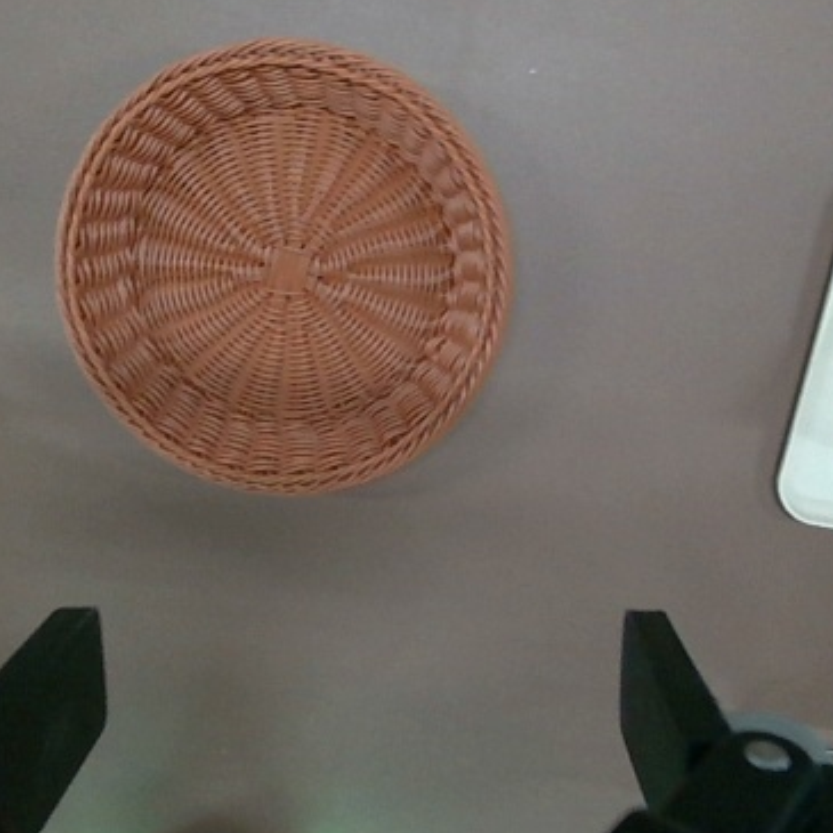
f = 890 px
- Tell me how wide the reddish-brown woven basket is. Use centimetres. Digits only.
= 28.8
